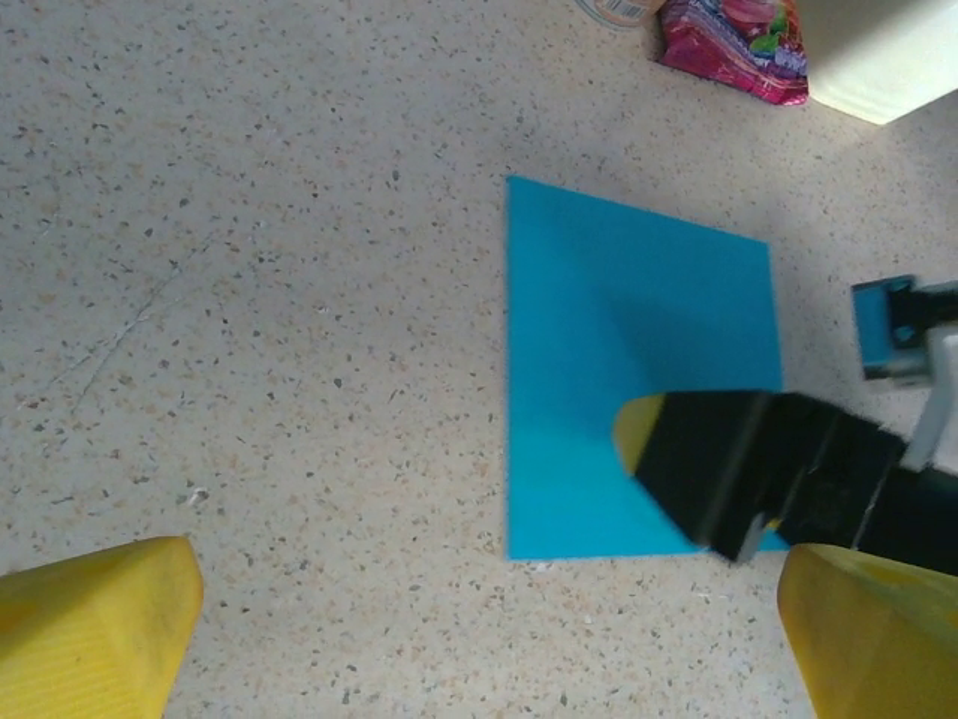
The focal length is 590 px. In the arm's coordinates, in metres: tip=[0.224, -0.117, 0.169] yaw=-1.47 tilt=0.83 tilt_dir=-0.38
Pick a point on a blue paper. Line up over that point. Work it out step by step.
Blue paper: pixel (633, 303)
Going straight down, the gripper lands at: (310, 529)
Offset right in the image ≈ 0.167 m
Offset up in the image ≈ 0.119 m
Image right, in the arm's axes = (cos(yaw), sin(yaw)) = (cos(-1.47), sin(-1.47)) = (0.101, -0.995)
Image up, in the arm's axes = (-sin(yaw), cos(yaw)) = (0.995, 0.101)
Move = offset right × image right + offset up × image up = 0.167 × (0.101, -0.995) + 0.119 × (0.995, 0.101) = (0.135, -0.154) m
Target = tip + move = (0.224, -0.117) + (0.135, -0.154) = (0.359, -0.271) m
Distance to move = √(0.135² + (-0.154)²) = 0.205 m
Already lined up (within 0.02 m)? 0.205 ≥ 0.02, so no
